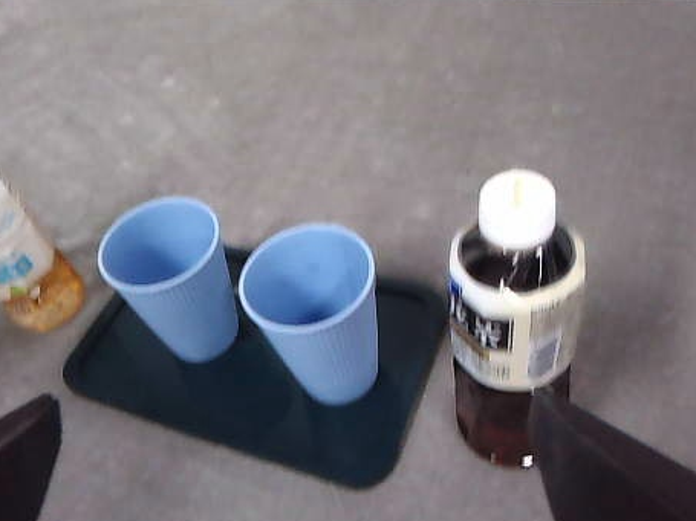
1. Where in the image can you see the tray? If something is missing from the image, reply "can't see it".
x=253, y=396
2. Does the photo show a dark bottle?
yes
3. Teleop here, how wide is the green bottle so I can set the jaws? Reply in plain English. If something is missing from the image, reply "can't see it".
can't see it
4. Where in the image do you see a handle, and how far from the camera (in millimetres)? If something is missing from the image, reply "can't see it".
can't see it
